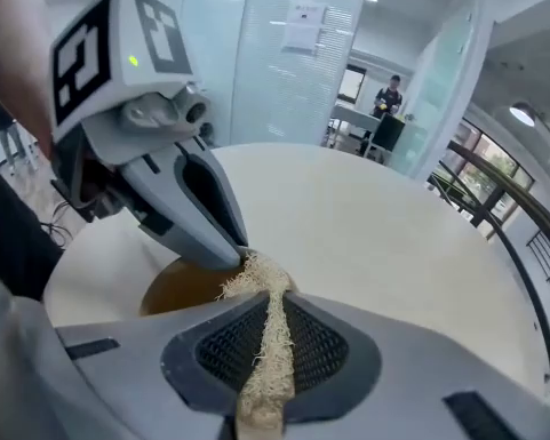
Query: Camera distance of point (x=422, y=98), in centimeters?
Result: 122 centimeters, roughly.
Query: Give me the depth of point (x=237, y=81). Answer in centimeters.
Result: That's 140 centimeters.
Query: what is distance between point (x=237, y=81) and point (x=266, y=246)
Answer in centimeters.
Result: Around 189 centimeters, point to point.
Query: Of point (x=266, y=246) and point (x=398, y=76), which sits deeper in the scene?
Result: Point (x=398, y=76) is deeper.
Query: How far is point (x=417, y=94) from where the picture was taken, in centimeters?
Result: Depth: 138 centimeters.
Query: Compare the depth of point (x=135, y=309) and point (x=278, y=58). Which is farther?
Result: Point (x=278, y=58), I'd say.
